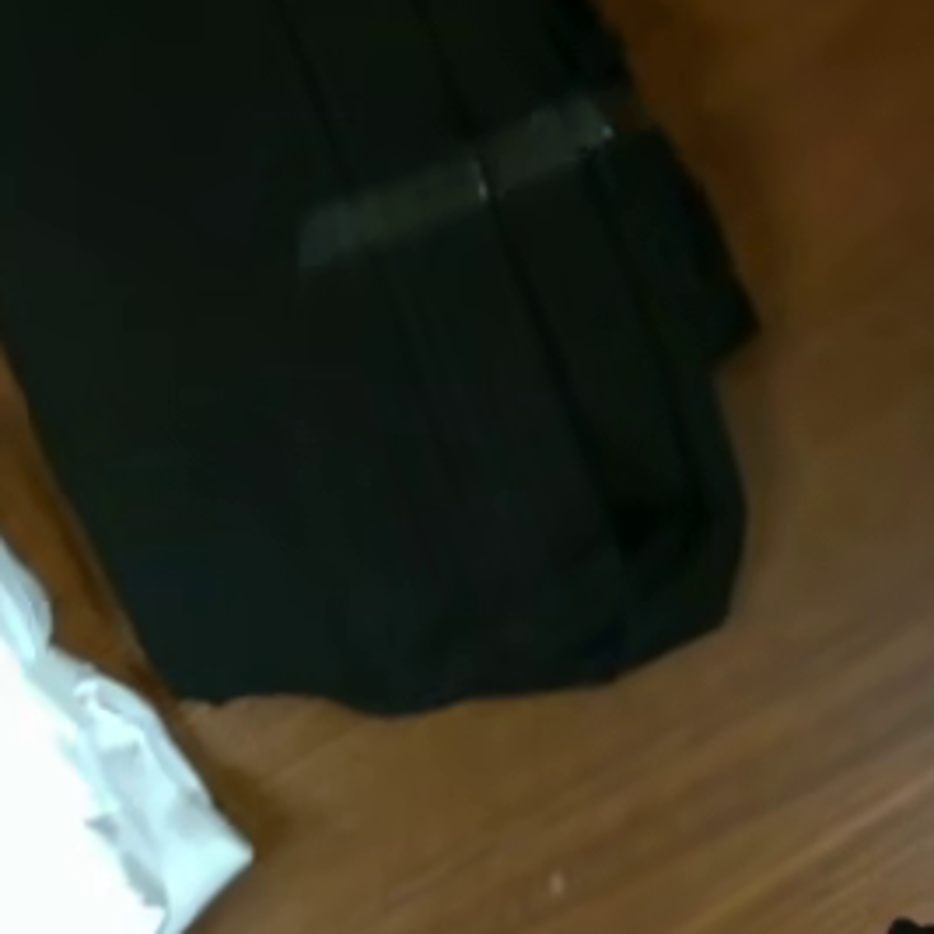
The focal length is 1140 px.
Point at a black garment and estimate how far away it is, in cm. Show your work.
Location: (376, 407)
Endpoints: (26, 391), (644, 129)
Apparent size = √((644 - 26)² + (391 - 129)²) = 671 px
Actual size ≈ 16.9 cm
Distance = focal length · actual size / apparent size = 1140 · 16.9 / 671 = 28.7 cm
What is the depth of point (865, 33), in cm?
30.3
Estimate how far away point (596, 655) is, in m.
0.292
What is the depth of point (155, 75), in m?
0.287
